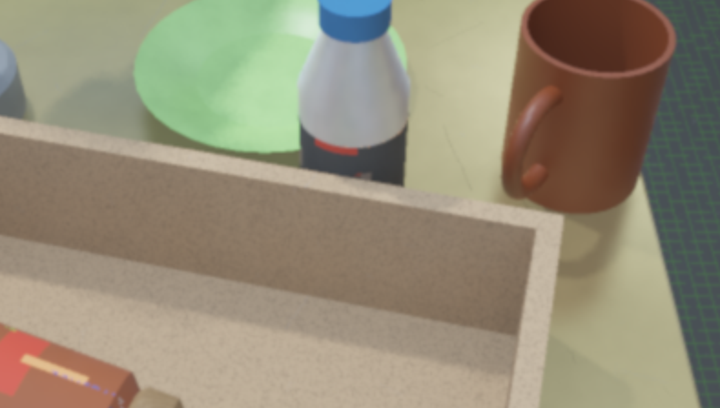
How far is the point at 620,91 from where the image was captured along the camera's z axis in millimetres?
484

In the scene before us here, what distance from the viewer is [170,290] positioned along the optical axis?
498mm

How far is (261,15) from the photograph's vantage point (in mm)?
644

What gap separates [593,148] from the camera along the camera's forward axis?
1.667 ft

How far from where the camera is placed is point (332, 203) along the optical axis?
1.470 ft

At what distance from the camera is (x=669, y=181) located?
1.766 metres

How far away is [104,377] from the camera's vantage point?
1.093 feet

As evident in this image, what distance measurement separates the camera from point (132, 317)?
0.486 metres
